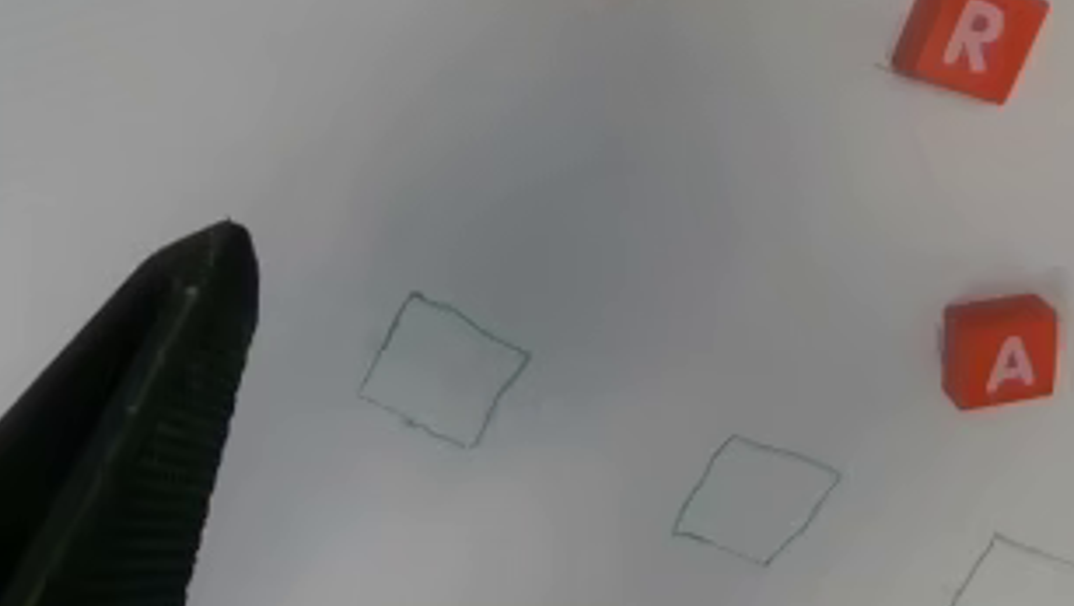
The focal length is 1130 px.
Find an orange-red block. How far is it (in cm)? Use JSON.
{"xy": [998, 341], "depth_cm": 33.1}
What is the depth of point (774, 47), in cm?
30.2
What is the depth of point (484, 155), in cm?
30.3
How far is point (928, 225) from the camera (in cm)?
32.9
